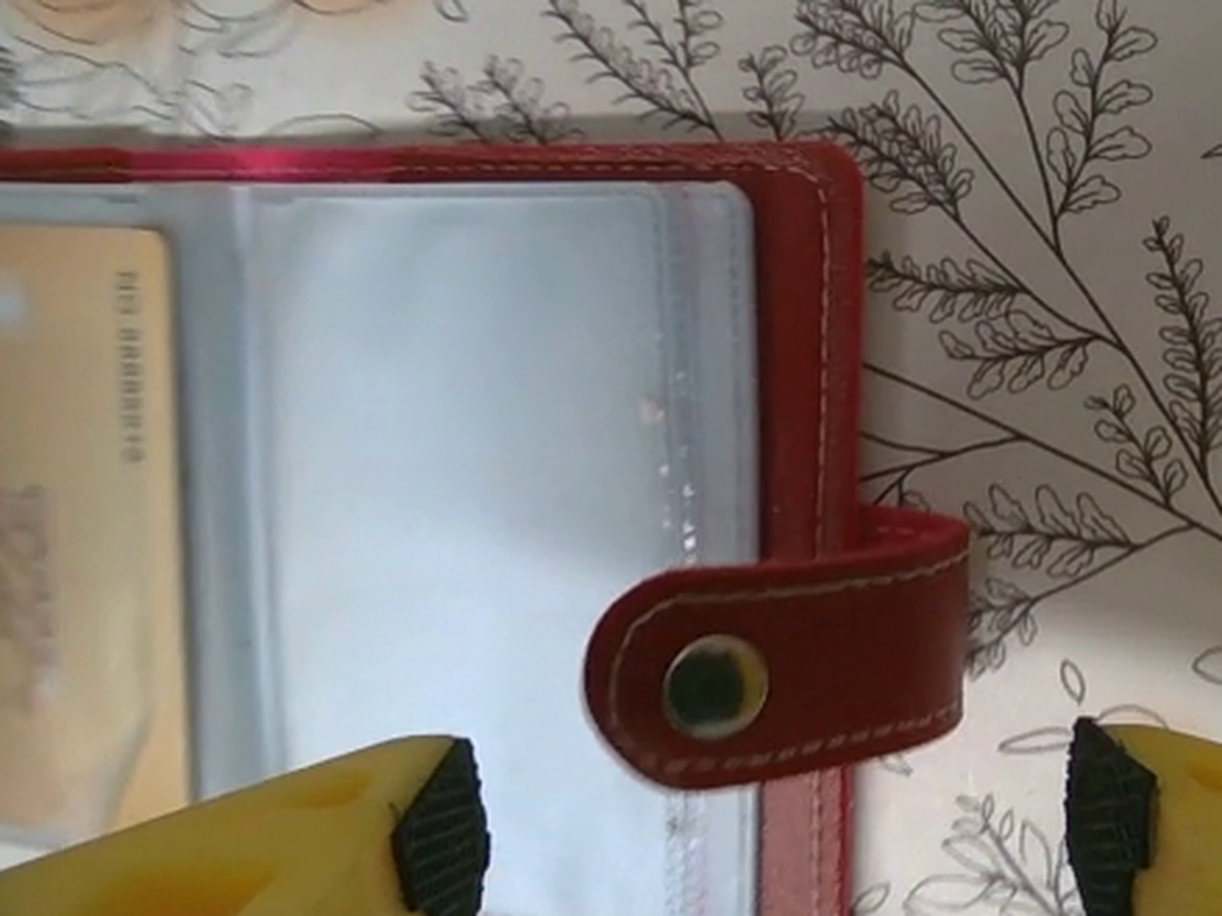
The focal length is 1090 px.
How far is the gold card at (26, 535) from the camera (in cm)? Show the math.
Real size ≈ 8.8 cm
Endpoints: (26, 226), (26, 833)
Apparent size = 833 - 226 = 607 px
Depth = focal length × real size / apparent size = 1090 × 8.8 / 607 = 15.8 cm
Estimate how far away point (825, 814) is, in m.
0.130
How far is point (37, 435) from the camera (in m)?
0.146
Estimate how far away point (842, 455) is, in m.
0.123
